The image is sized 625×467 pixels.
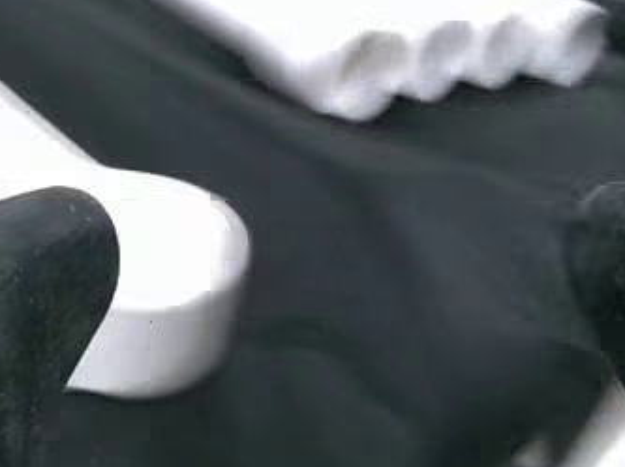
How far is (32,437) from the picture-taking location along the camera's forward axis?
0.079 metres

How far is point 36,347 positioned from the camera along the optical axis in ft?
0.249

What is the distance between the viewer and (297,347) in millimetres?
217

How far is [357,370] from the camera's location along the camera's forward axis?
21.6 cm

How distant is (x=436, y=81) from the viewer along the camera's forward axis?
14.73 inches

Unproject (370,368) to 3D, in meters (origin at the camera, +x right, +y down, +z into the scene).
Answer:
(0.016, 0.037, 0.216)

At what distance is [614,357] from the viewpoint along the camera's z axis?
9.5cm

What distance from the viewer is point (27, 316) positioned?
0.073 metres

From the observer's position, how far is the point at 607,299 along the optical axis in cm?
9.5

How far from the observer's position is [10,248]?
7.5 cm
